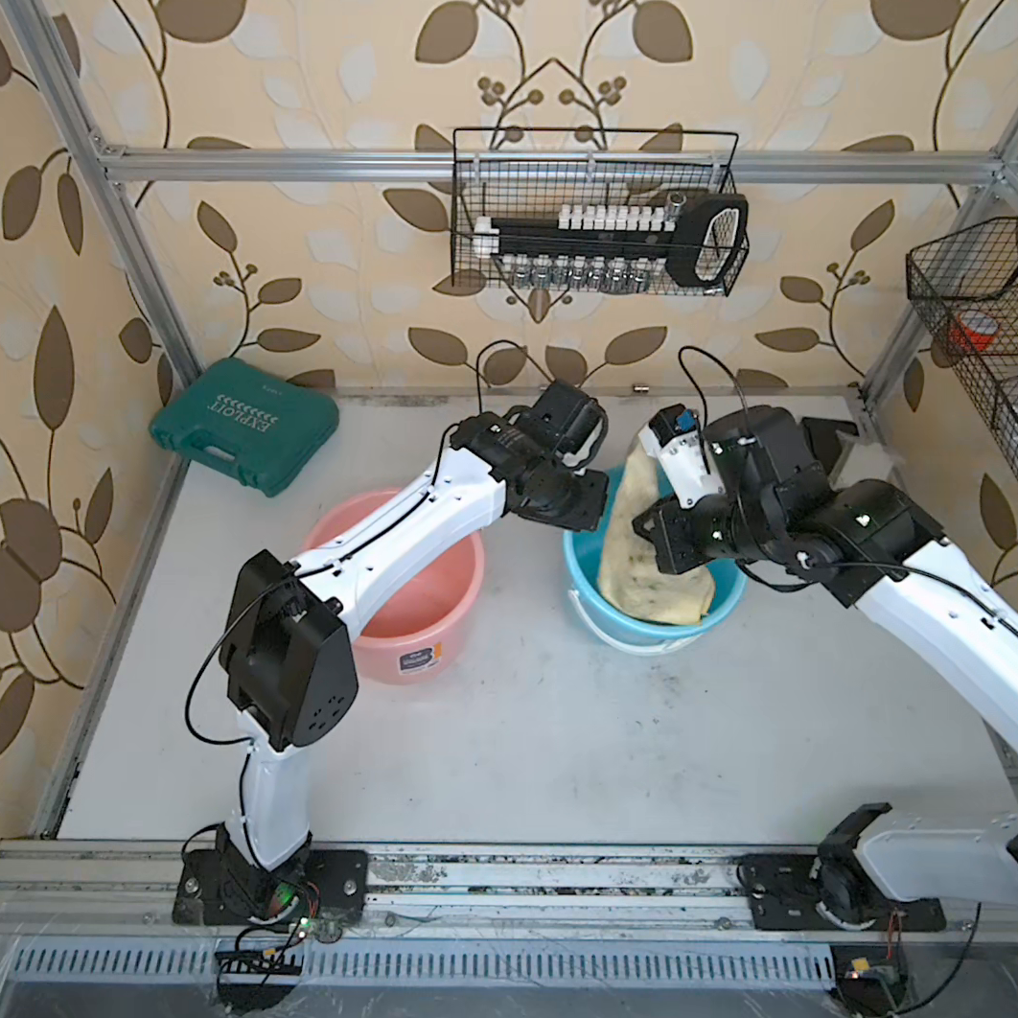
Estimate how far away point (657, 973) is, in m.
0.71
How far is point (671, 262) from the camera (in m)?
0.87
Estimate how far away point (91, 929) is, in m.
0.73
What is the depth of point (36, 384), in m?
0.83
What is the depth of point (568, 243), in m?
0.85
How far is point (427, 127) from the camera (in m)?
0.91
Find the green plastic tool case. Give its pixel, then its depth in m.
(263, 426), 1.109 m
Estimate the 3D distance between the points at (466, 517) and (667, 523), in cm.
18.9
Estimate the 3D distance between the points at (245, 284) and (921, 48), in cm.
95.7
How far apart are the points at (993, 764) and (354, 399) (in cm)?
103.3
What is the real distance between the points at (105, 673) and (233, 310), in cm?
56.6
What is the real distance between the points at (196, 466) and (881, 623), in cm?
97.3
